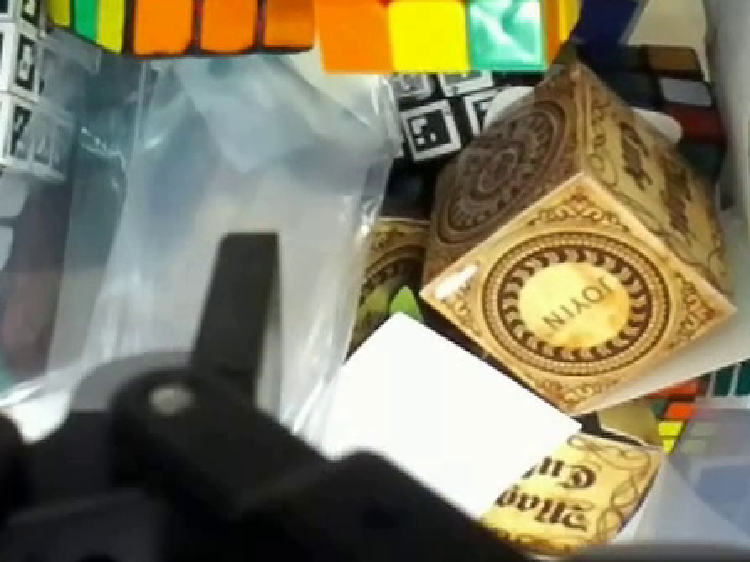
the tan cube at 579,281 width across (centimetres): 7.8
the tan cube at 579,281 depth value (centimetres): 31.2
